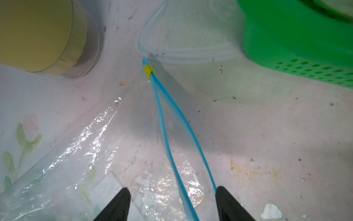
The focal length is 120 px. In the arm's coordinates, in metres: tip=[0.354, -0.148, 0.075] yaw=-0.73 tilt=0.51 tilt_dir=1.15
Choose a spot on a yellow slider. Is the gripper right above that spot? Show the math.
Yellow slider: pixel (148, 69)
Spot straight below the gripper: (181, 161)
Gap right in the image ≈ -0.040 m
Gap up in the image ≈ 0.111 m
Image right, in the arm's axes = (cos(yaw), sin(yaw)) = (cos(-0.73), sin(-0.73)) = (0.745, -0.667)
Image up, in the arm's axes = (-sin(yaw), cos(yaw)) = (0.667, 0.745)
Move = gap right · image right + gap up · image up = -0.040 · (0.745, -0.667) + 0.111 · (0.667, 0.745) = (0.044, 0.109) m
Goal = tip + move = (0.354, -0.148) + (0.044, 0.109) = (0.398, -0.039) m
Length of the move = √(0.044² + 0.109²) = 0.118 m
Lined up (within 0.02 m)? 0.118 ≥ 0.02, so no
